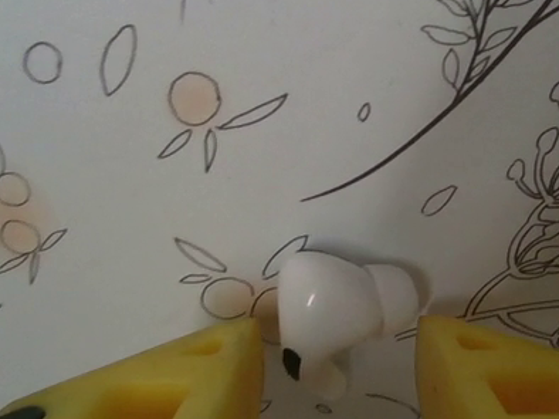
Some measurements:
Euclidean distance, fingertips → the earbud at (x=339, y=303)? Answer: That's about 1.3 cm.
